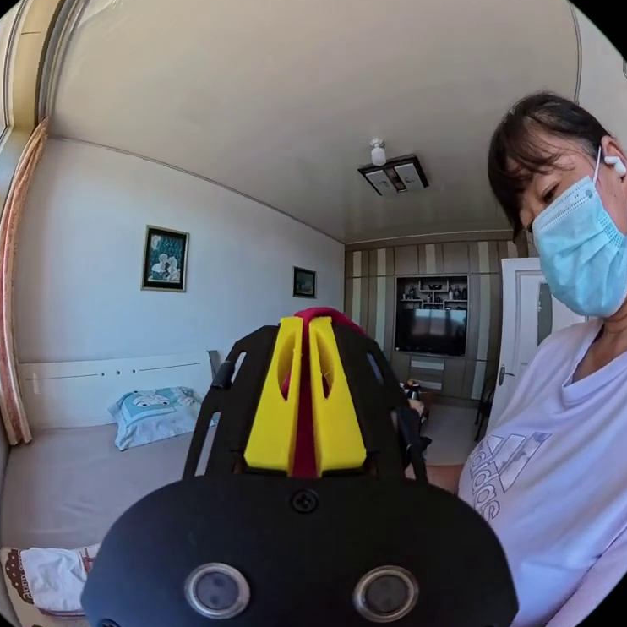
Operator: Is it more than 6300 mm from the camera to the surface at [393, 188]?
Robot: no
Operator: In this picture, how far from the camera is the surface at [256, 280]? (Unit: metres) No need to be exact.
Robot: Approximately 2.97 m.
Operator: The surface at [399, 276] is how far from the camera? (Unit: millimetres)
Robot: The depth is 4315 mm.
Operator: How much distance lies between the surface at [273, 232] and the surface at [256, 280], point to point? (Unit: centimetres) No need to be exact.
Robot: About 77 cm, straight-line.
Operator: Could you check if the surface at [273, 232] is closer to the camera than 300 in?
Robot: yes
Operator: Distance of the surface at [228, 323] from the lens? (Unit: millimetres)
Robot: Looks like 2634 mm.
